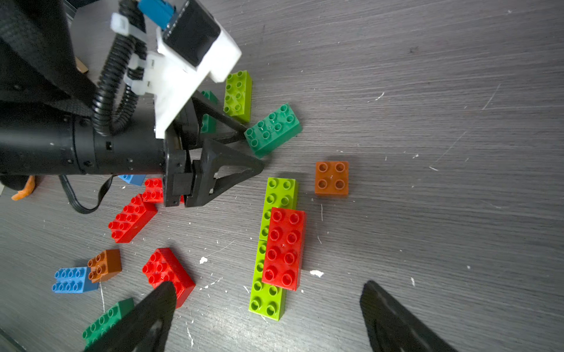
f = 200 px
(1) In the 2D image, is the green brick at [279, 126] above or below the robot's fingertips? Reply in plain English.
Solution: In the 2D image, the green brick at [279, 126] is above the robot's fingertips.
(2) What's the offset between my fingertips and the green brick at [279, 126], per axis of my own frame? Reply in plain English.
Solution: Roughly 0.006 m to the right, 0.035 m up and 0.166 m forward.
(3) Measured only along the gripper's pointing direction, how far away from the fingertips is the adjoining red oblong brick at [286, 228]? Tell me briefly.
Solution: 0.081 m from the fingertips.
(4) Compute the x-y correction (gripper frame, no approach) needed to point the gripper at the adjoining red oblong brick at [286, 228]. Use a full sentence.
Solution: Move the gripper 0.013 m to the right and 0.032 m down.
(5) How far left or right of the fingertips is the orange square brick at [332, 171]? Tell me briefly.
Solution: 0.059 m to the right, roughly.
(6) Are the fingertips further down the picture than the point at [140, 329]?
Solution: No.
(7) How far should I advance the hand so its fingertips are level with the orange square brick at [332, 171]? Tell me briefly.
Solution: 0.118 m more.
